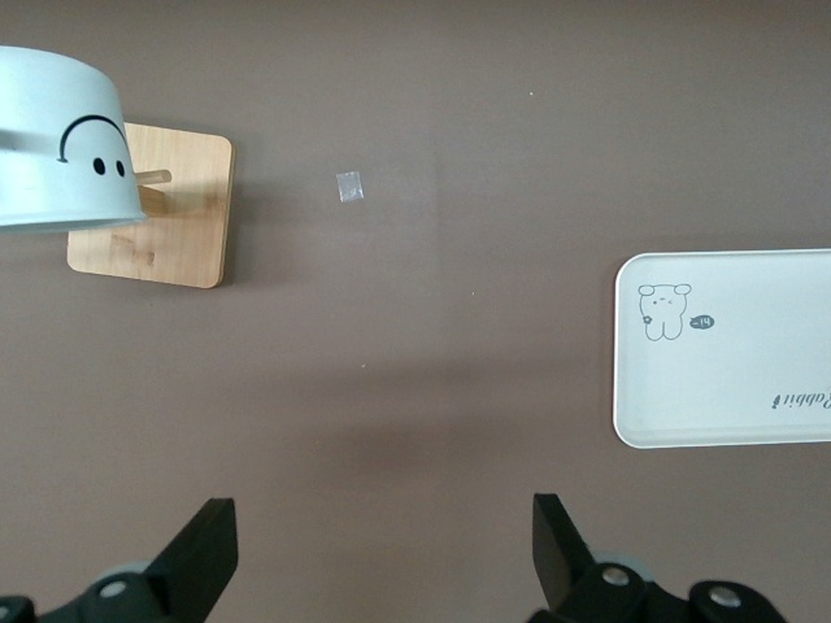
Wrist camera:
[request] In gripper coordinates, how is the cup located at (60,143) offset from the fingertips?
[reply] 178 mm left / 144 mm up / 109 mm forward
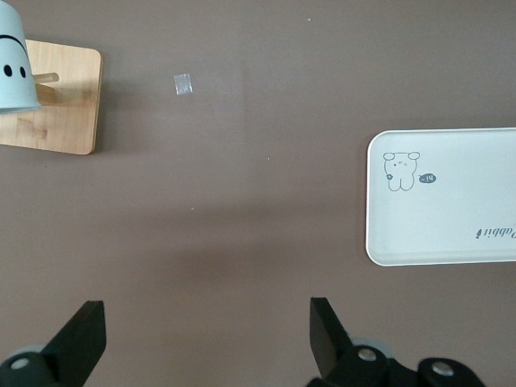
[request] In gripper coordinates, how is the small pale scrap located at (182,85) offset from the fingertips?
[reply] 66 mm left / 167 mm up / 385 mm forward
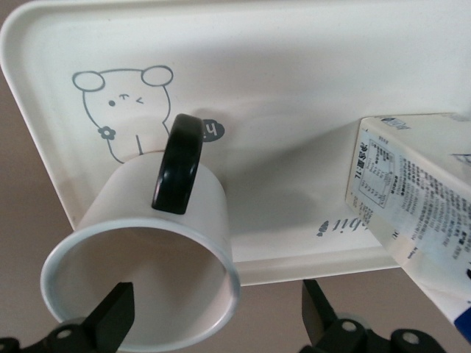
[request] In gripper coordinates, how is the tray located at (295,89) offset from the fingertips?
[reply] 47 mm right / 118 mm up / 29 mm forward
